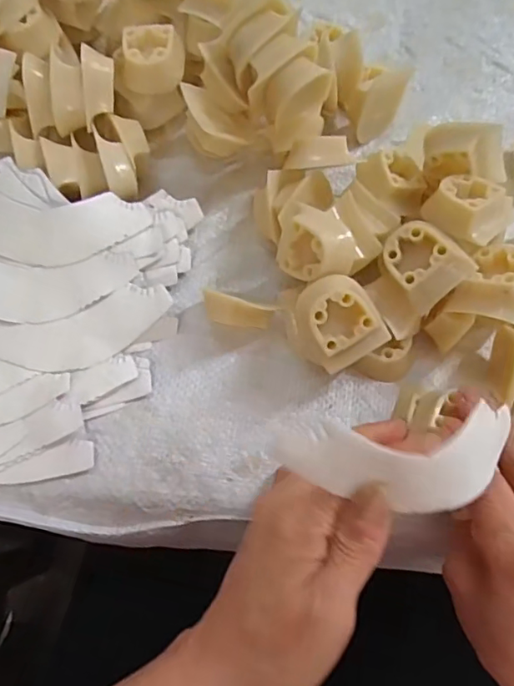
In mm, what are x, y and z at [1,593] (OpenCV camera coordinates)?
(-357, 350, 745)

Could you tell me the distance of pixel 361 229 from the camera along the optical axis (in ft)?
0.944

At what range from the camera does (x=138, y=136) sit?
1.077 ft

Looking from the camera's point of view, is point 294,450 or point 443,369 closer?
point 294,450

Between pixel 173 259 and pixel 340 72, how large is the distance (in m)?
0.163

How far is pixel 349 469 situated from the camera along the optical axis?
20.4 centimetres

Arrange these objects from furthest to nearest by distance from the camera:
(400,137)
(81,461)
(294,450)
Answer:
(400,137), (81,461), (294,450)

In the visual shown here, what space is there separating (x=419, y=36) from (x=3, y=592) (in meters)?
0.829

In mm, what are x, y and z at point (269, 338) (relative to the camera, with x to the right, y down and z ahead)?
(7, -3, 319)

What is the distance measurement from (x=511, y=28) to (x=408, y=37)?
0.253ft

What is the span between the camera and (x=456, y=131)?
29.2cm

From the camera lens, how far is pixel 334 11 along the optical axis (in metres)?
0.416

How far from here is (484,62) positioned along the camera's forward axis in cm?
39.0

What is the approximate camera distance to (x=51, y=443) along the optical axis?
288 mm

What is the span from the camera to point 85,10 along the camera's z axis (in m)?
0.366

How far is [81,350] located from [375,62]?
30.7 centimetres

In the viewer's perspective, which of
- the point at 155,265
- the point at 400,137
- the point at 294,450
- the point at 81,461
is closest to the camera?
the point at 294,450

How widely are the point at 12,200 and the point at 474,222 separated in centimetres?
24.9

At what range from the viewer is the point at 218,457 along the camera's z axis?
0.969 ft

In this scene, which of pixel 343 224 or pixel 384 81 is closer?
pixel 343 224

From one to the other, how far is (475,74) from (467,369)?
223 mm

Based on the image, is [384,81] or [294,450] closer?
[294,450]

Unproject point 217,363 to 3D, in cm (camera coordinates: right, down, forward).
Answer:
(-2.3, 1.2, 31.5)
